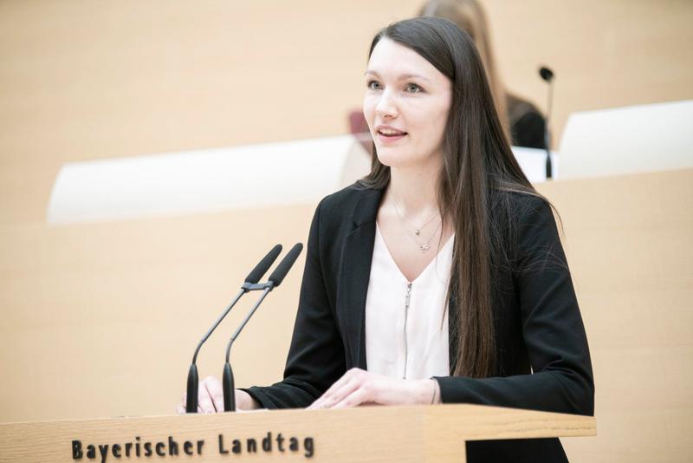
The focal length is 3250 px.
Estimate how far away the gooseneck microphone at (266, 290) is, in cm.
432.3
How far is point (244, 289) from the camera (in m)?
4.342
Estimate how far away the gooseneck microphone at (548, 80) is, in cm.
520.4
